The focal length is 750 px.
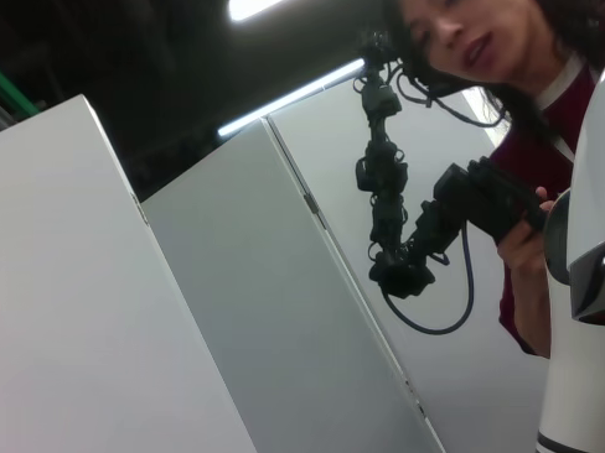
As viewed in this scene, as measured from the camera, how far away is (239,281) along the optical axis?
137.8 cm

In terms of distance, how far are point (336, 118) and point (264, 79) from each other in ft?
9.72

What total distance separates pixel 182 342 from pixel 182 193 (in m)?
0.64

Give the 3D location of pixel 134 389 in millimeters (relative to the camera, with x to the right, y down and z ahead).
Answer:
(-190, 185, 848)

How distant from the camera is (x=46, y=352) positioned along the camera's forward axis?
85.3cm

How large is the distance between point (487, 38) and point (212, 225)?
672 mm

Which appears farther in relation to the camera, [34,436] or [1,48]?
[1,48]

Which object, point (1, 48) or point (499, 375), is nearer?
point (499, 375)

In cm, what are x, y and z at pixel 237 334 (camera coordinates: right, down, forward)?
(-11.7, 19.5, 135.1)

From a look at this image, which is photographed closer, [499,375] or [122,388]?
[122,388]

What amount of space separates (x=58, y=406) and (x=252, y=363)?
0.52m

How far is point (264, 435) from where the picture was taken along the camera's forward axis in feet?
4.22

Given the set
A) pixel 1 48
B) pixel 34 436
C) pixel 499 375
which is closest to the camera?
pixel 34 436

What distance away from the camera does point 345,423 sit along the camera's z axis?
1.25 m

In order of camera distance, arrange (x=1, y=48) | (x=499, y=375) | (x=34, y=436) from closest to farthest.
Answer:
(x=34, y=436) < (x=499, y=375) < (x=1, y=48)

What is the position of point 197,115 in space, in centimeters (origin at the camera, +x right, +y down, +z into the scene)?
(-60.7, -64.5, 436.1)

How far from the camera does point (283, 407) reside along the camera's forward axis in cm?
129.0

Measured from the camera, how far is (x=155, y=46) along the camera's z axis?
164.34 inches

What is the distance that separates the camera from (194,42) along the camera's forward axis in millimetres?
4324

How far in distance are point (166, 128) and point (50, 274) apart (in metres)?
3.62

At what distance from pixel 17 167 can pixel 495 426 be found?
0.81 metres

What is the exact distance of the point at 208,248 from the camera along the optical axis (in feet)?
4.65

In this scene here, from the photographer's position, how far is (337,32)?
4.14 meters
